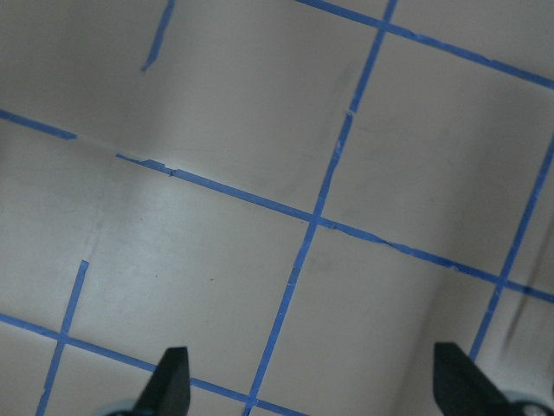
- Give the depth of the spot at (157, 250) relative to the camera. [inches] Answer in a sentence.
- Along the camera's viewing axis, the spot at (157, 250) is 19.2 inches out.
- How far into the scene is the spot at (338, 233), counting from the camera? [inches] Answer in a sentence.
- The camera sees the spot at (338, 233) at a depth of 19.0 inches.
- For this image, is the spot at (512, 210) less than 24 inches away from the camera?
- yes
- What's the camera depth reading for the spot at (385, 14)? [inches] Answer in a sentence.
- From the viewpoint of this photo, the spot at (385, 14) is 18.3 inches away.
